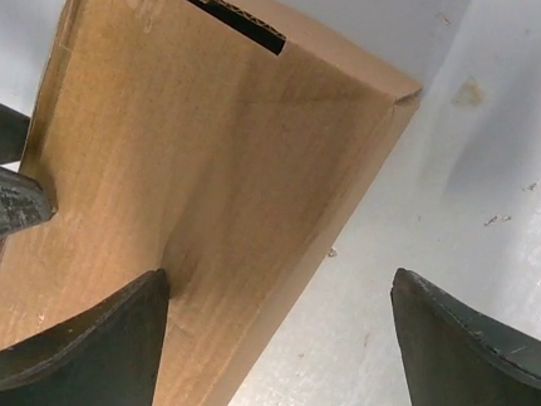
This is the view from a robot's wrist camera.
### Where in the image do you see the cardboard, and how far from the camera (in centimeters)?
(191, 197), 14.8 centimeters

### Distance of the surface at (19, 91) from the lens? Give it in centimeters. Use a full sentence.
Relative to the camera, the surface at (19, 91) sits at a depth of 23.4 centimeters.

